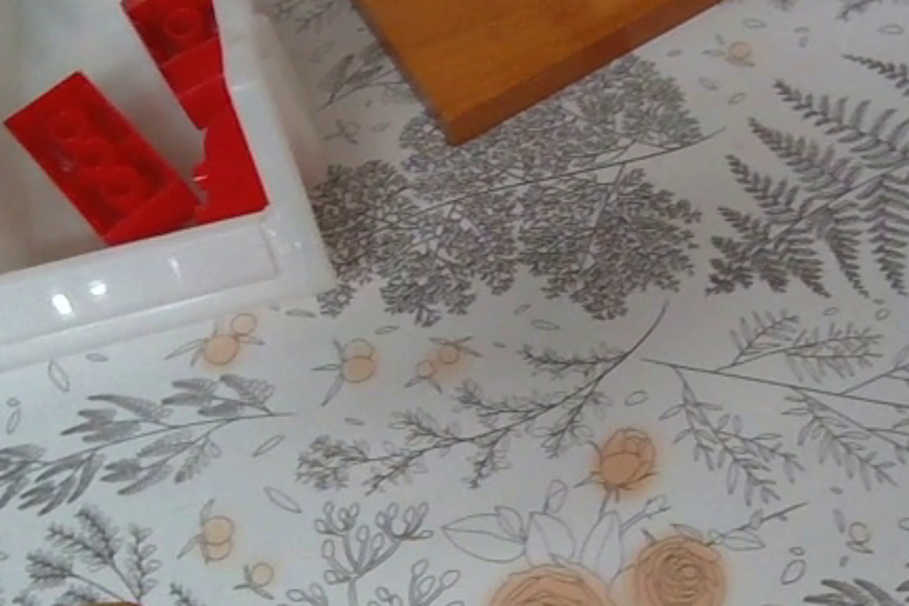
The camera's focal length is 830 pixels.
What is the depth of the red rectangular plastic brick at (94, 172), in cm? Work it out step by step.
True span ≈ 3.0 cm
Edges: (68, 196), (138, 135)
Span in the image = √((138 - 68)² + (196 - 135)²) = 93 px
Depth = focal length · true span / span in the image = 830 · 3.0 / 93 = 26.8 cm
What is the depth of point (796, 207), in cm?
28.7
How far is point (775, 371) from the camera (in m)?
0.267
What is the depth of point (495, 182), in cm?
29.5
